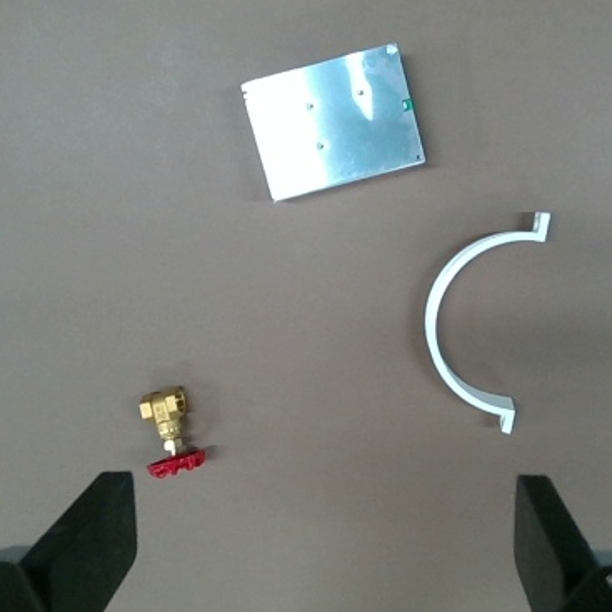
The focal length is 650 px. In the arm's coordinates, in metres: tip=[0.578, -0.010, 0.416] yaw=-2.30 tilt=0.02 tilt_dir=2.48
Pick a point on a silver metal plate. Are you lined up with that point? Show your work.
Silver metal plate: pixel (332, 120)
Where the gripper would land: (353, 282)
Gap right in the picture: about -0.013 m
Gap up in the picture: about 0.139 m
Picture right, in the arm's axes = (cos(yaw), sin(yaw)) = (cos(-2.30), sin(-2.30)) = (-0.666, -0.746)
Picture up, in the arm's axes = (-sin(yaw), cos(yaw)) = (0.746, -0.666)
Move = gap right * picture right + gap up * picture up = -0.013 * (-0.666, -0.746) + 0.139 * (0.746, -0.666) = (0.112, -0.083) m
Goal = tip + move = (0.578, -0.010) + (0.112, -0.083) = (0.690, -0.093) m
Distance to move = sqrt(0.112^2 + (-0.083)^2) = 0.139 m
Lined up (within 0.02 m)? 0.139 >= 0.02, so no
